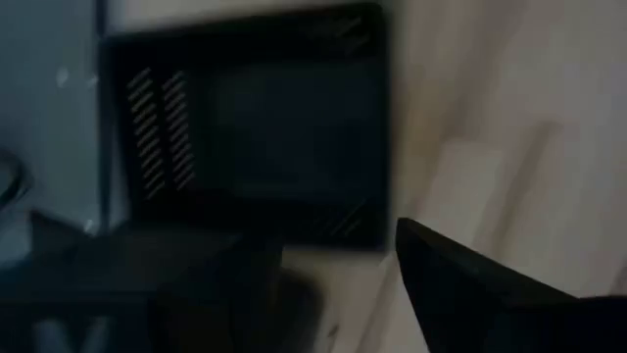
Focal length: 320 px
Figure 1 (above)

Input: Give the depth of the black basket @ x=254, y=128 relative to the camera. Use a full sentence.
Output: The depth of the black basket @ x=254, y=128 is 10.3 inches.
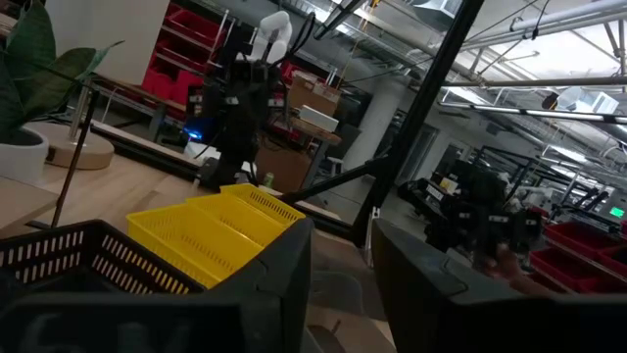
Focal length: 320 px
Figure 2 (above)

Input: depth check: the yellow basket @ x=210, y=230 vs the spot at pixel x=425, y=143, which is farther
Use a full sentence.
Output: As for the yellow basket @ x=210, y=230 and the spot at pixel x=425, y=143, the farther away is the spot at pixel x=425, y=143.
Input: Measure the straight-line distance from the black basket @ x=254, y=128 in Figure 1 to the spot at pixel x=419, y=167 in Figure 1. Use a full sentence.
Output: Between the black basket @ x=254, y=128 in Figure 1 and the spot at pixel x=419, y=167 in Figure 1, the distance is 5.6 inches.
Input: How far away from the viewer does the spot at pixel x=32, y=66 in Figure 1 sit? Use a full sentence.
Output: The spot at pixel x=32, y=66 in Figure 1 has a depth from the camera of 13.9 inches.
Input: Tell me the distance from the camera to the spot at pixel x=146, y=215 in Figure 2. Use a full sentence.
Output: The distance from the camera to the spot at pixel x=146, y=215 in Figure 2 is 15.5 inches.
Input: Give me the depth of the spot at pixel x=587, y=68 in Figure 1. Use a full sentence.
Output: The camera sees the spot at pixel x=587, y=68 in Figure 1 at a depth of 8.8 inches.
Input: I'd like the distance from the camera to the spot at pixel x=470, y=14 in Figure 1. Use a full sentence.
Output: As far as I can tell, the spot at pixel x=470, y=14 in Figure 1 is 9.2 inches from the camera.
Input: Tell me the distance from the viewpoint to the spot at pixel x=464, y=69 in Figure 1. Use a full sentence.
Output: From the lens, the spot at pixel x=464, y=69 in Figure 1 is about 9.6 inches away.
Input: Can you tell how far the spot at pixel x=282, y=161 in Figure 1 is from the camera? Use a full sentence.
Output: The spot at pixel x=282, y=161 in Figure 1 sits 10.3 inches from the camera.
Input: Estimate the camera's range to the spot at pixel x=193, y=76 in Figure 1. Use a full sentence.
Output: The spot at pixel x=193, y=76 in Figure 1 sits 10.4 inches from the camera.
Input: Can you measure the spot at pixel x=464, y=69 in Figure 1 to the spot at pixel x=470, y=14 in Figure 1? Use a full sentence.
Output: The direct distance between the spot at pixel x=464, y=69 in Figure 1 and the spot at pixel x=470, y=14 in Figure 1 works out to 1.5 inches.
